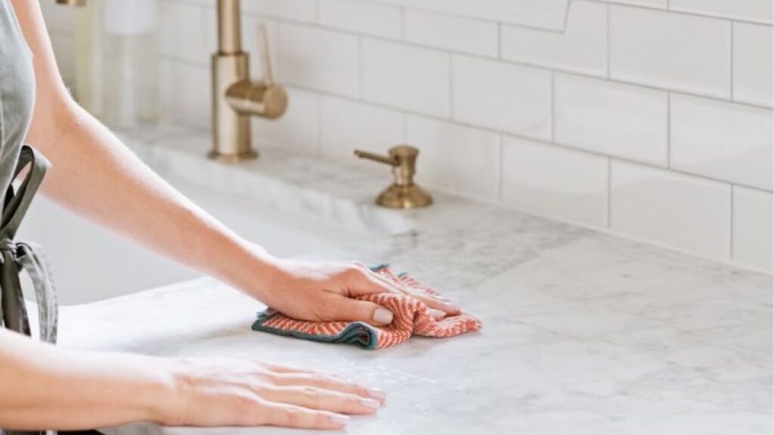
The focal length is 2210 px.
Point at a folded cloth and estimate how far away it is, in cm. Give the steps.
Location: (366, 332)
Opposite edges: (252, 328), (478, 319)
Apparent size = √((478 - 252)² + (328 - 319)²) = 226 px
Real size ≈ 20.2 cm
Depth = focal length × real size / apparent size = 2210 × 20.2 / 226 = 197.5 cm
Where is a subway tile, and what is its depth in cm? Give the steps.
Location: (670, 50)
Opposite edges: (610, 35), (729, 66)
Apparent size = √((729 - 610)² + (66 - 35)²) = 123 px
Real size ≈ 12.2 cm
Depth = focal length × real size / apparent size = 2210 × 12.2 / 123 = 219.2 cm
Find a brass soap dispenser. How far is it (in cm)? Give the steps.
Location: (401, 178)
Opposite edges: (389, 149), (413, 208)
Apparent size = √((413 - 389)² + (208 - 149)²) = 64 px
Real size ≈ 6.9 cm
Depth = focal length × real size / apparent size = 2210 × 6.9 / 64 = 238.3 cm
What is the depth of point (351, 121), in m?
2.580
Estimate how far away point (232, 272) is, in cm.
202.1
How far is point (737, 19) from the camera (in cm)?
211.8
